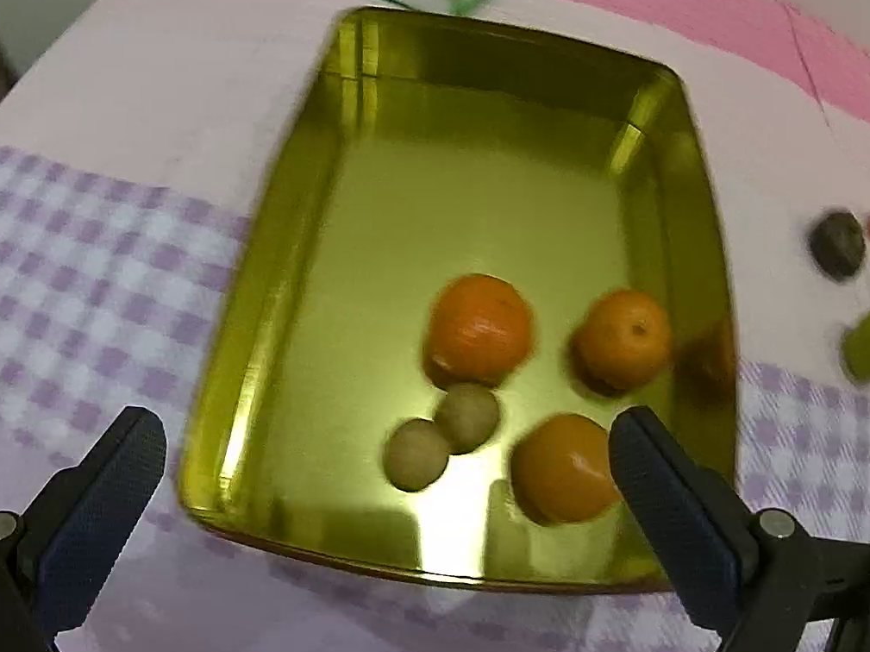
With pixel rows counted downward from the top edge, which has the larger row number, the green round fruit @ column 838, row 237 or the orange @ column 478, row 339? the orange
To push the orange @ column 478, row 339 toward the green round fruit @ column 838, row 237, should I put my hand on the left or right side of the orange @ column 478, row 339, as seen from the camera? left
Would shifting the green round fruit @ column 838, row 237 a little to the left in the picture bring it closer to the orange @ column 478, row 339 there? yes
